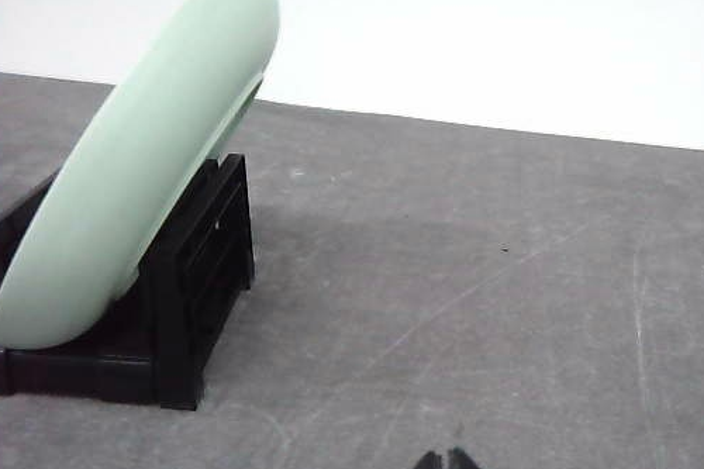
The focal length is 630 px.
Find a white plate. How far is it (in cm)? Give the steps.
Position in the image: (182, 102)
Endpoints: (84, 131), (179, 194)
Apparent size = √((179 − 84)² + (194 − 131)²) = 114 px
True size ≈ 3.9 cm
Distance = focal length × true size ÷ apparent size = 630 × 3.9 ÷ 114 = 21.6 cm
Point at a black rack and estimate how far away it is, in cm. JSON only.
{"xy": [147, 349], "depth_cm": 28.0}
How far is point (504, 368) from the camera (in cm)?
34.0
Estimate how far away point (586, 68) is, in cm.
65.7
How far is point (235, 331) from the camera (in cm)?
34.1
